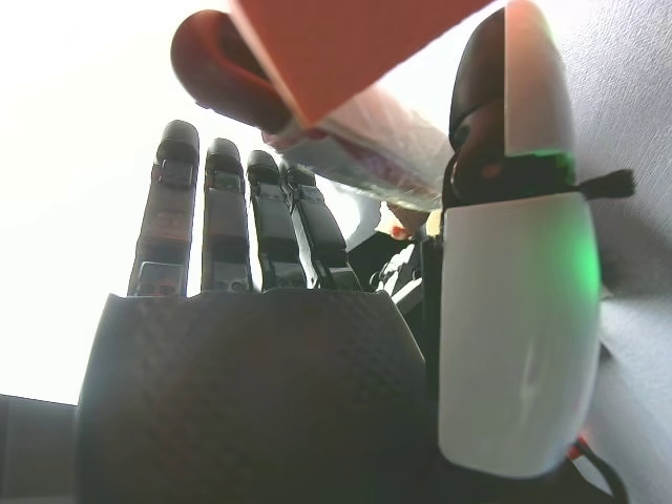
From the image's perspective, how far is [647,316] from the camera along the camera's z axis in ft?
0.57

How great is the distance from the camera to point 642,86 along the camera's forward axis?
0.10m

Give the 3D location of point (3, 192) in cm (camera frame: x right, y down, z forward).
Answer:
(-39.5, -9.2, 37.0)

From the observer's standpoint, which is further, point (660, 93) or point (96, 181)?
point (96, 181)

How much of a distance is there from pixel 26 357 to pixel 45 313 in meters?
0.10

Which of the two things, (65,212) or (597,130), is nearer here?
(597,130)

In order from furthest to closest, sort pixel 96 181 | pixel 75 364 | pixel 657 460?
pixel 75 364
pixel 96 181
pixel 657 460

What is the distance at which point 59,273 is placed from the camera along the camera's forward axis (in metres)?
0.46

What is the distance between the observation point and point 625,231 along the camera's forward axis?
15.3cm

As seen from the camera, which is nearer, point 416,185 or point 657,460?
point 416,185

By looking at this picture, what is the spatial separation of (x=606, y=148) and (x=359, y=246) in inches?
21.69

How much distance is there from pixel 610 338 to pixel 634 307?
0.06 metres

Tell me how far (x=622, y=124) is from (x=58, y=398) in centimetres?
84.3

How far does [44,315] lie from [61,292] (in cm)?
5.2

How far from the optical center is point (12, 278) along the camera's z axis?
17.07 inches

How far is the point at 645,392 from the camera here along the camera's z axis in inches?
8.82

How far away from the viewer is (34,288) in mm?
456

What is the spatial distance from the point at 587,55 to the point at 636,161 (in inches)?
1.76

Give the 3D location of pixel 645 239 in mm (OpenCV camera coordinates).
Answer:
(140, -14, 144)

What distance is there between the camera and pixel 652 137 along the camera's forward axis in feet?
0.36

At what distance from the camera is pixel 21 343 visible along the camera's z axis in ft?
1.63

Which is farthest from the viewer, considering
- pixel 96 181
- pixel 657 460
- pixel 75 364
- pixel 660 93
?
pixel 75 364

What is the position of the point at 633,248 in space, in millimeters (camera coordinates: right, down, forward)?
(143, -11, 154)
